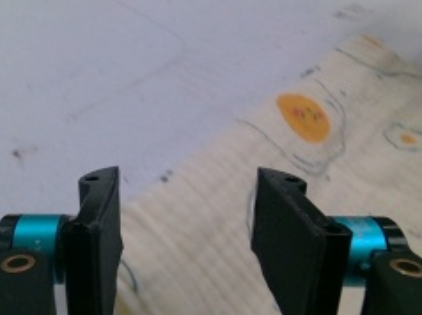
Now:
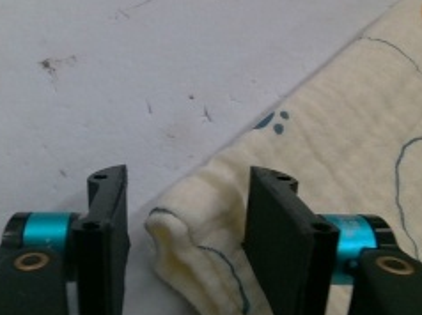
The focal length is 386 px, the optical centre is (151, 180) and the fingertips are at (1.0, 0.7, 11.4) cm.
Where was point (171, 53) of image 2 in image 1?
[104, 140]
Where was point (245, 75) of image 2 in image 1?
[156, 151]
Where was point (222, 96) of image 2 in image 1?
[137, 166]
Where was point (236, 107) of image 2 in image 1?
[146, 173]
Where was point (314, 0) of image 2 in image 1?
[214, 96]
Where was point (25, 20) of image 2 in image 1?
[4, 125]
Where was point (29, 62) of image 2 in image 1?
[4, 153]
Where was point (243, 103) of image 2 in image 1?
[151, 170]
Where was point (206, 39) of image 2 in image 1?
[130, 129]
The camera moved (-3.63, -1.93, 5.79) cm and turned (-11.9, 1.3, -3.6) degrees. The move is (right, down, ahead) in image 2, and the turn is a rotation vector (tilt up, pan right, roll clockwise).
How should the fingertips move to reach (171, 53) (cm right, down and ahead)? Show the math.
Match in image 1: (104, 140)
Lens distortion: small
Without the rotation = (104, 140) rotated by (11.9, -1.3, 3.6) degrees = (98, 52)
Disparity in x = 98 - 171 = -73 px
Pixels from centre = 98 - 151 = -53 px
Depth = (focal length · move right - pixels from centre · move ahead) / disparity = (386 · (-3.63) - (-53) · 5.79) / (-73) = (-1401.18 - (-306.87)) / (-73) = -1094.31 / (-73) = 15.0 cm
Right of the camera = (x - centre x) · depth / focal length = (171 - 151) · 15.0 / 386 = 0.8 cm
Down from the camera = (y - centre y) · depth / focal length = (53 - 180) · 15.0 / 386 = -4.9 cm
Offset = (right, down, depth) - fingertips = (0.8, -4.9, 15.0) - (1.0, 0.7, 11.4) = (-0.2, -5.6, 3.6) cm
Between the fingers? no
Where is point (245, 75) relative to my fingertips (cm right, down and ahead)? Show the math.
Match in image 1: (156, 151)
Lens distortion: small
Without the rotation = (156, 151) rotated by (11.9, -1.3, 3.6) degrees = (152, 68)
Disparity in x = 152 - 245 = -93 px
Pixels from centre = 152 - 151 = 1 px
Depth = (focal length · move right - pixels from centre · move ahead) / disparity = (386 · (-3.63) - 1 · 5.79) / (-93) = (-1401.18 - 5.79) / (-93) = -1406.97 / (-93) = 15.1 cm
Right of the camera = (x - centre x) · depth / focal length = (245 - 151) · 15.1 / 386 = 3.7 cm
Down from the camera = (y - centre y) · depth / focal length = (75 - 180) · 15.1 / 386 = -4.1 cm
Offset = (right, down, depth) - fingertips = (3.7, -4.1, 15.1) - (1.0, 0.7, 11.4) = (2.7, -4.8, 3.7) cm
Between the fingers? no
